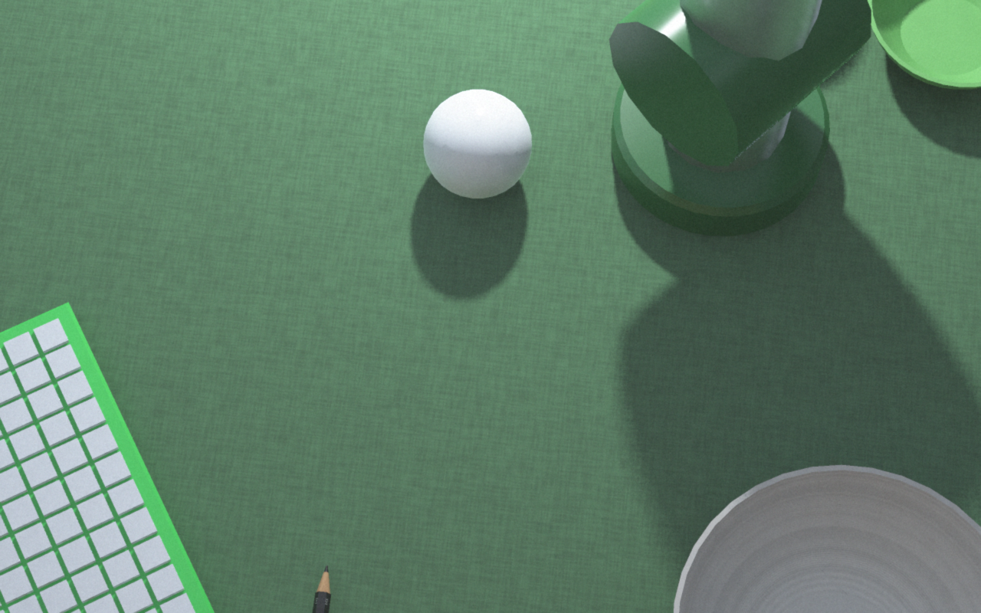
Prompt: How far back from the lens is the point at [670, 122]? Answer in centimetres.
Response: 112cm.

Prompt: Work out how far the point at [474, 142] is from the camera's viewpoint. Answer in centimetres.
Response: 116cm.

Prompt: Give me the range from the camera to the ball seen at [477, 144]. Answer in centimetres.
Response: 116cm.

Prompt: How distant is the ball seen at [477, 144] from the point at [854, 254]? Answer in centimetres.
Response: 24cm.

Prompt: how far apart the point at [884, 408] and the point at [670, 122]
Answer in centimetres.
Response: 21cm.

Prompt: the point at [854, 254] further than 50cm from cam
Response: Yes.

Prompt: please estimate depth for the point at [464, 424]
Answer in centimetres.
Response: 115cm.

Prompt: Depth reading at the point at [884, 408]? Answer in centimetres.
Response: 115cm.

